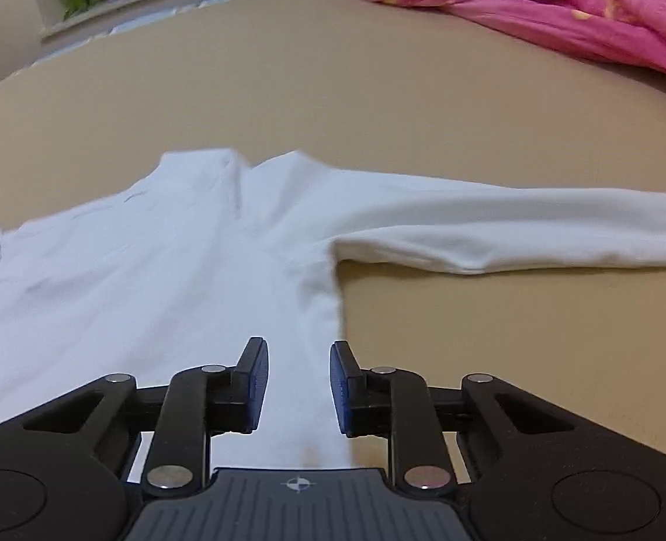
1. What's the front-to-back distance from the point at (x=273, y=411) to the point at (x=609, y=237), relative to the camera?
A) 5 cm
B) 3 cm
A)
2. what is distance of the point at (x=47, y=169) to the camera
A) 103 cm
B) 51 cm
B)
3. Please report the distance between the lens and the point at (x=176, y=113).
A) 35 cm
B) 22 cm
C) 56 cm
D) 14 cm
C)
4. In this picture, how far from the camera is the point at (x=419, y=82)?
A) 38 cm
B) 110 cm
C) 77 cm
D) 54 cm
D)
